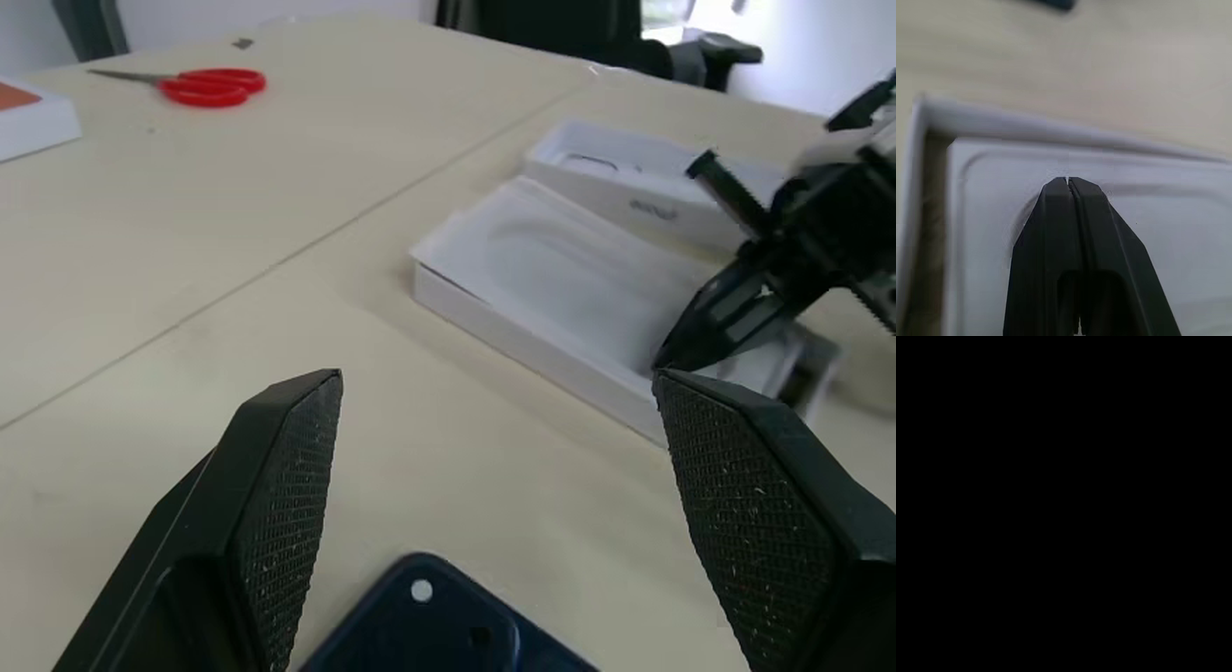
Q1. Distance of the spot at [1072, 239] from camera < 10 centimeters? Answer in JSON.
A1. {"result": true}

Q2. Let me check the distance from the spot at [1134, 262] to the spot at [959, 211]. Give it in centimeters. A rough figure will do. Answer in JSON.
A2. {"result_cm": 6}

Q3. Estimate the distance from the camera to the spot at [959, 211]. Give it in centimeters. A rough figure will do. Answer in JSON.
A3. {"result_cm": 9}

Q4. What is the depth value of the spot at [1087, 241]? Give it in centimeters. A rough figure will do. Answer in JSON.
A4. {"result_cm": 6}

